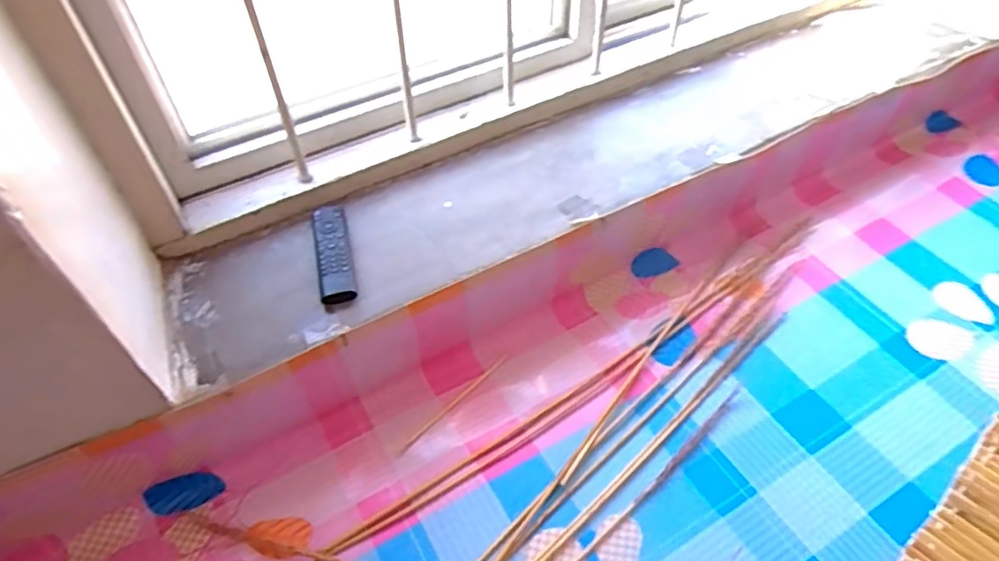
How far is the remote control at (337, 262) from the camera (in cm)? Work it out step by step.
Edge pixels: (326, 206), (341, 304)
Actual size parallel to the image plane ≈ 13.1 cm
Size in the image = √((341 − 326)² + (304 − 206)²) = 99 px
Focal length ≈ 610 px
Depth = focal length × actual size ÷ size in the image = 610 × 13.1 ÷ 99 = 80.7 cm
